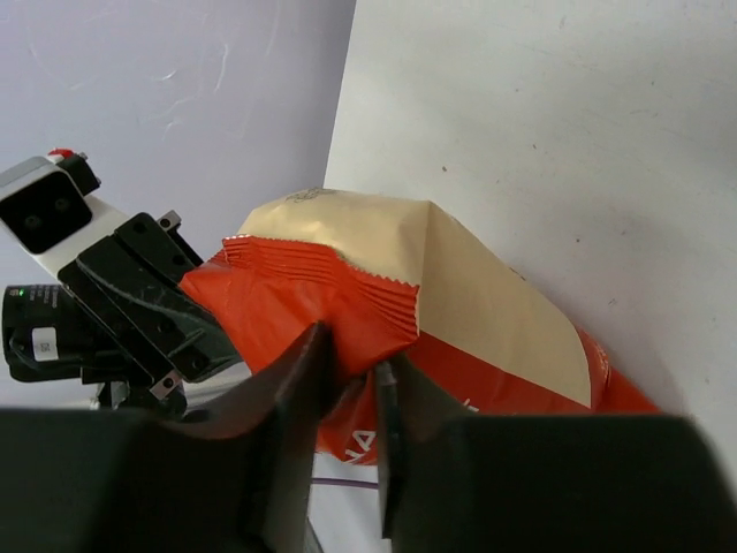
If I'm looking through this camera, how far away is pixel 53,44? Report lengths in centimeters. 48.0cm
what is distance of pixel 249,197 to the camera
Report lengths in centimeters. 68.4cm
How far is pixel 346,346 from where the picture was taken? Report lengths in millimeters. 134mm
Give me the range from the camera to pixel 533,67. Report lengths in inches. 12.8in
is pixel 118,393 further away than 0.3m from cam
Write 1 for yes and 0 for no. 1
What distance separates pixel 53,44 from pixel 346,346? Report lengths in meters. 0.553m
